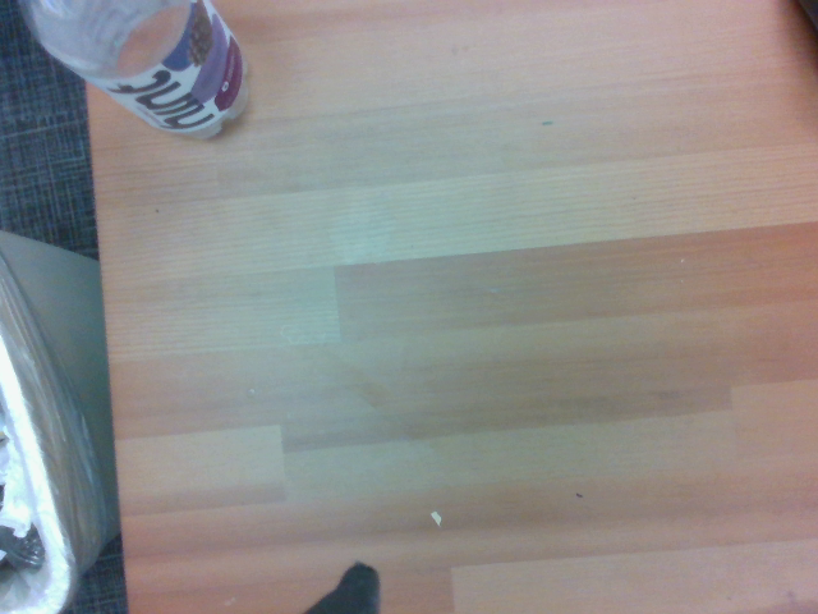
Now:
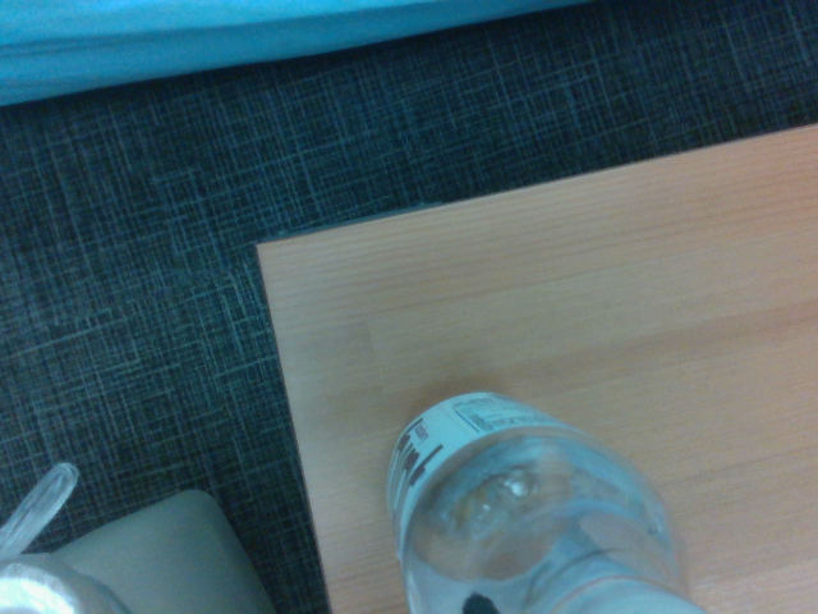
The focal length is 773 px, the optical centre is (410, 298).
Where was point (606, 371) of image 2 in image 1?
[303, 32]
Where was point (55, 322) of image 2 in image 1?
[21, 118]
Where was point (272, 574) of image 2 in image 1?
hidden
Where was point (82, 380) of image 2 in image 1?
[36, 168]
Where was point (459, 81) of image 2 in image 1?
out of view
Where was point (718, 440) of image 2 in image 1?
[374, 89]
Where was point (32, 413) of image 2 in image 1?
out of view
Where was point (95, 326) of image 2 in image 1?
[52, 125]
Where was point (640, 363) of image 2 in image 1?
[328, 29]
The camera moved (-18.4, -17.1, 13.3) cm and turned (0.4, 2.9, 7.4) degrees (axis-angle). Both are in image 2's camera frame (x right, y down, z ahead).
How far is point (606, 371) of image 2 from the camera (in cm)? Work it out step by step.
In image 1: (303, 32)
Lens distortion: small
With the camera's turn undone = (303, 32) rotated by (-0.4, -2.9, -7.4) degrees = (230, 54)
Disparity in x = 230 - 606 = -376 px
Pixels from centre = 230 - 410 = -180 px
Depth = (focal length * move right - pixels from centre * move ahead) / disparity = (773 * (-18.4) - (-180) * 13.3) / (-376) = (-14223.2 - (-2394)) / (-376) = -11829.2 / (-376) = 31.5 cm
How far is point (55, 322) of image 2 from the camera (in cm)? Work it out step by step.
In image 1: (21, 118)
Lens distortion: small
With the camera's turn undone = (21, 118) rotated by (-0.4, -2.9, -7.4) degrees = (-49, 174)
Disparity in y = 174 - 322 = -148 px
Pixels from centre = 174 - 298 = -124 px
Depth = (focal length * move down - pixels from centre * move ahead) / disparity = (773 * (-17.1) - (-124) * 13.3) / (-148) = (-13218.3 - (-1649.2)) / (-148) = -11569.1 / (-148) = 78.2 cm
